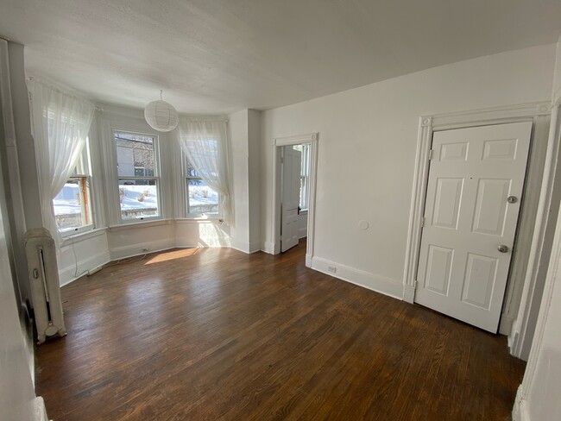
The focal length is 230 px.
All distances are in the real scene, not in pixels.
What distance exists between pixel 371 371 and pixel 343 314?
0.75 metres

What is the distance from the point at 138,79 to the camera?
111 inches

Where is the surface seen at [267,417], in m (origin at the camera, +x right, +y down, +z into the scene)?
(-0.09, 1.34, 1.49)

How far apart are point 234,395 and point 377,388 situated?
41.2 inches

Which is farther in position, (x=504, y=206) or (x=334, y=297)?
(x=334, y=297)

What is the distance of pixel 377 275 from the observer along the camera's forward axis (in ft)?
10.00

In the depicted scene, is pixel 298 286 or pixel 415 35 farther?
pixel 298 286

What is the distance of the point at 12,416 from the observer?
720mm

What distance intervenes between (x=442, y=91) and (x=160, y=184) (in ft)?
15.2

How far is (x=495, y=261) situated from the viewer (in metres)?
2.22

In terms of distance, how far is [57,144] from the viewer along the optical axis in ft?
9.61

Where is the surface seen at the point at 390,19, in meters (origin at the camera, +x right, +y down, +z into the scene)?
(0.82, -1.43, 1.73)

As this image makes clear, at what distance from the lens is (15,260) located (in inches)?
86.1

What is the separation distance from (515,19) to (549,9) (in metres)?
0.16

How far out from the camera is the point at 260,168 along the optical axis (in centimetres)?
443

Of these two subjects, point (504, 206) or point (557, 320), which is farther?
point (504, 206)

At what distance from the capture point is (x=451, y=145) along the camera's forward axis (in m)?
2.39

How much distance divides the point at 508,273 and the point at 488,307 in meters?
0.39

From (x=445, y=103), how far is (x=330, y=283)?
254cm

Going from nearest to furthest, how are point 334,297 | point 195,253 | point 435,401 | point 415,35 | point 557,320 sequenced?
point 557,320
point 435,401
point 415,35
point 334,297
point 195,253

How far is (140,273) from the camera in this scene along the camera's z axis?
140 inches

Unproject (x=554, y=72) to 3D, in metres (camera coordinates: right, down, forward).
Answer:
(2.25, -1.14, 1.90)

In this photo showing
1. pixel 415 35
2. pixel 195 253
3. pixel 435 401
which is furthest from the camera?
pixel 195 253
